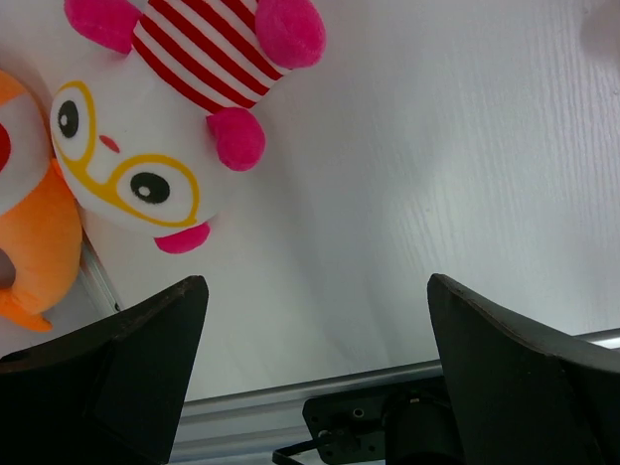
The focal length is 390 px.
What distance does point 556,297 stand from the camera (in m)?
0.277

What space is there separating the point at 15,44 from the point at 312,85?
221 millimetres

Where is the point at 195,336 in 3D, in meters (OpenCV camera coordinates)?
(-0.041, 0.037, 0.137)

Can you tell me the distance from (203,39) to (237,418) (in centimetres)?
32.2

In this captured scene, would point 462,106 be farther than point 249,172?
No

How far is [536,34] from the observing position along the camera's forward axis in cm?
22.6

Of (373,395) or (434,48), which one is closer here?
(434,48)

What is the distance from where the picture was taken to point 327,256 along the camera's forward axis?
29.6 centimetres

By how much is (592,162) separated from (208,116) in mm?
240

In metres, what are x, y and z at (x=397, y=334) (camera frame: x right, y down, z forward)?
(0.070, 0.081, 0.308)

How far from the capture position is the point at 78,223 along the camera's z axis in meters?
0.316

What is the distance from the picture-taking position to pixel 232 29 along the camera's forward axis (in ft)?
0.652

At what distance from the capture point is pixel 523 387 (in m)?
0.078

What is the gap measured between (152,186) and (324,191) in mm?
115

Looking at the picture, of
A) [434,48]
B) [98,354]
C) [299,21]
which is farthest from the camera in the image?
[434,48]

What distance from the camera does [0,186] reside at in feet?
0.835

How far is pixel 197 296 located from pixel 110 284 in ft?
0.813

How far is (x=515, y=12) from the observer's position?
0.224 meters

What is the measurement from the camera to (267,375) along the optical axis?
344 millimetres

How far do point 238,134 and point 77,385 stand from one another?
0.557 feet

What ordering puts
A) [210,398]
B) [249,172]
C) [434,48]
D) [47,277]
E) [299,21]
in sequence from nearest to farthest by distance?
[299,21], [434,48], [249,172], [47,277], [210,398]

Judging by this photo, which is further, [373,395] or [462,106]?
[373,395]

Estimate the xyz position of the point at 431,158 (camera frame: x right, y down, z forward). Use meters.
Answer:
(0.082, -0.050, 0.260)
